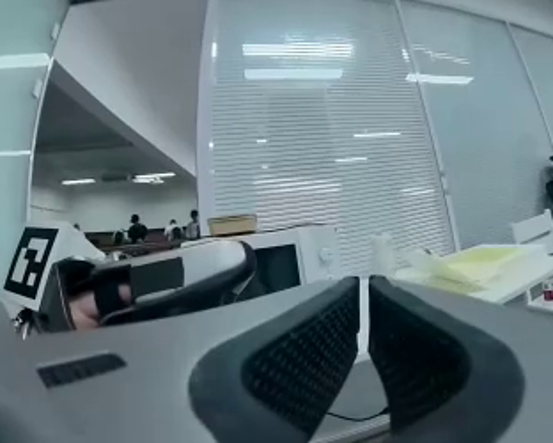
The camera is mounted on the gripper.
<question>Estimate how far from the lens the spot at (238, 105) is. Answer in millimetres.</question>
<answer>Somewhere near 1130 mm.</answer>
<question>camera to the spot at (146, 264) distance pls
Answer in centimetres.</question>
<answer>The spot at (146, 264) sits about 18.3 cm away.</answer>
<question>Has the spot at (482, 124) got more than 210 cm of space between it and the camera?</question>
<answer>No.</answer>
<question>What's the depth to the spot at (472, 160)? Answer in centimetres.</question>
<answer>I'd estimate 113.7 cm.</answer>
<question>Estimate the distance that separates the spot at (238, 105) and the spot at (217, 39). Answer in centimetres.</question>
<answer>I get 37.6 cm.</answer>
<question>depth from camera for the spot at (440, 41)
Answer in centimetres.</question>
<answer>It's 115.1 cm away.</answer>
